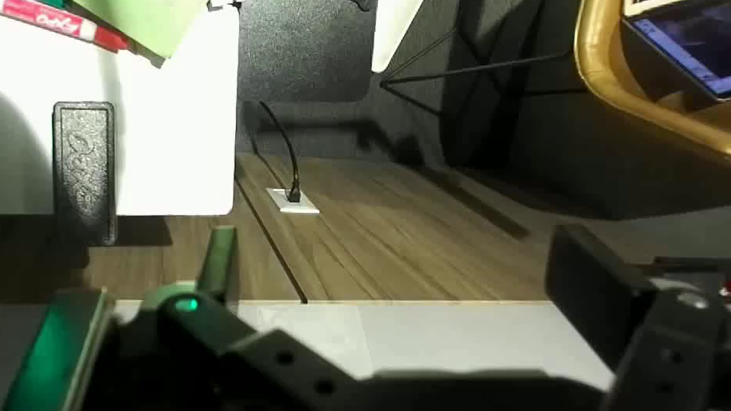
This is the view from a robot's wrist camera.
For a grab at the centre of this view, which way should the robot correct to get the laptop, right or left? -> Right
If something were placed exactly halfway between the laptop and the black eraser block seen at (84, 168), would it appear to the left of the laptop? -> Yes
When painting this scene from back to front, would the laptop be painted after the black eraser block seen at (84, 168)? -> No
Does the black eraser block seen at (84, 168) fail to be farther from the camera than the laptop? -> Yes
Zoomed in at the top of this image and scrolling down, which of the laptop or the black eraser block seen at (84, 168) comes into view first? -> The laptop
